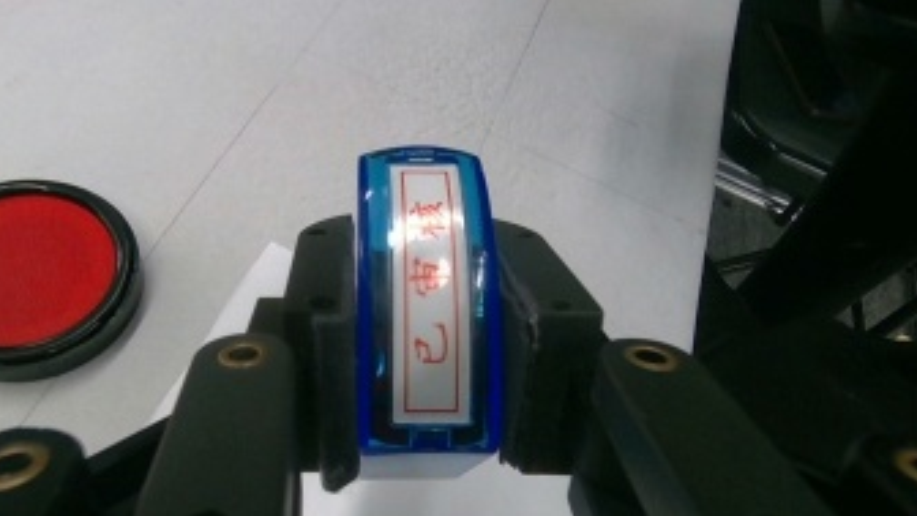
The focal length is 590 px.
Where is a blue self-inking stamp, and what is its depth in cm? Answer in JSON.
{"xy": [427, 260], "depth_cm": 9.6}
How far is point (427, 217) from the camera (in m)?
0.099
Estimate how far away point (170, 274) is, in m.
0.205
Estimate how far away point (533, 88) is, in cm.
28.4
